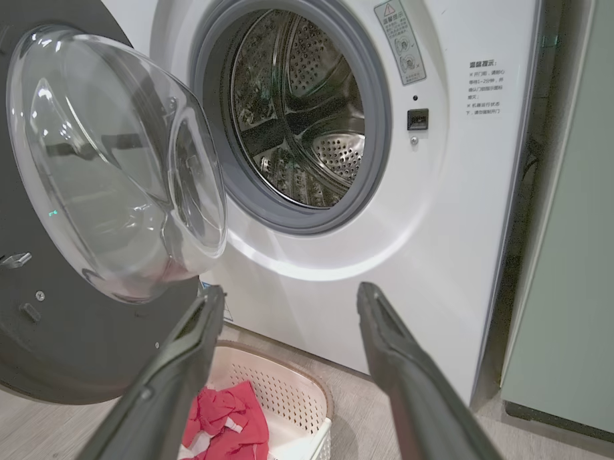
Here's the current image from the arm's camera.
nearer of the basket and the sticker at pixel x=485, y=87:
The sticker.
the sticker at pixel x=485, y=87 maximum length:
0.05 m.
depth reading for the washing machine at pixel x=55, y=154:
0.23 m.
